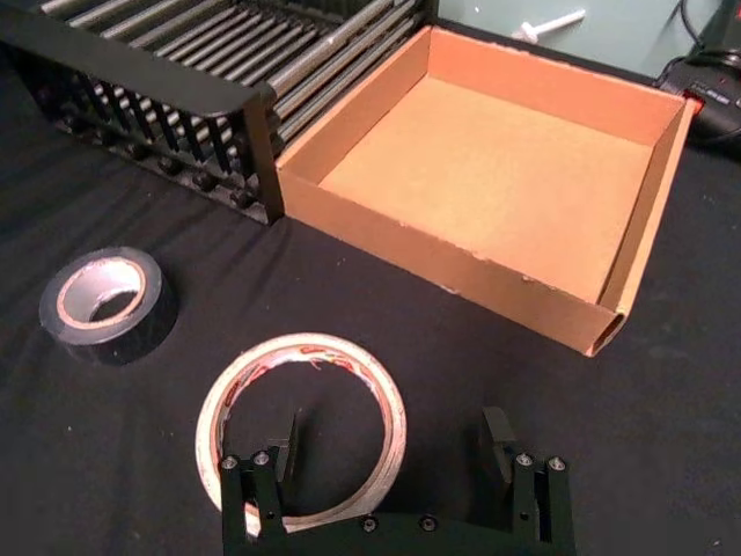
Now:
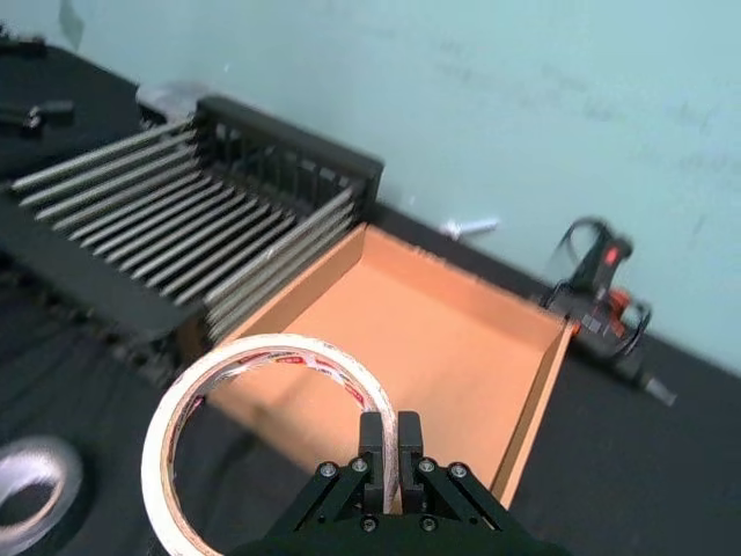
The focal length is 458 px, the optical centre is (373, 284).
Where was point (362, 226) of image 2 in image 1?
[428, 27]
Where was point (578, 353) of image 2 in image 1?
[699, 136]
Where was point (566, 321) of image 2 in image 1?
[687, 96]
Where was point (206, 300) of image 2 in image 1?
[272, 83]
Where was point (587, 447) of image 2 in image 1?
[718, 232]
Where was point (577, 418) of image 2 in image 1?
[701, 205]
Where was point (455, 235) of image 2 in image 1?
[532, 38]
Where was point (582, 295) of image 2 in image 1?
[705, 68]
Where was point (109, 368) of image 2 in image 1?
[179, 196]
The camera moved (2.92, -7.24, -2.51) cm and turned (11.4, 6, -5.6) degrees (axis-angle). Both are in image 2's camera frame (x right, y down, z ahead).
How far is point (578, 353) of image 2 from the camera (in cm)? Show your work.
Same point in image 1: (699, 136)
Lens distortion: small
Without the rotation = (699, 136) rotated by (-11.4, -6, 5.6) degrees = (629, 265)
Parallax in y = 265 - 353 = -88 px
Pixels from centre = 265 - 284 = -19 px
Depth = (focal length * move down - pixels from centre * move ahead) / parallax = (458 * (-7.24) - (-19) * (-2.51)) / (-88) = (-3315.92 - 47.69) / (-88) = -3363.61 / (-88) = 38.2 cm
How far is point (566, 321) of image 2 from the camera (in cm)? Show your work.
Same point in image 1: (687, 96)
Lens distortion: small
Without the rotation = (687, 96) rotated by (-11.4, -6, 5.6) degrees = (618, 229)
Parallax in y = 229 - 321 = -92 px
Pixels from centre = 229 - 284 = -55 px
Depth = (focal length * move down - pixels from centre * move ahead) / parallax = (458 * (-7.24) - (-55) * (-2.51)) / (-92) = (-3315.92 - 138.05) / (-92) = -3453.97 / (-92) = 37.5 cm
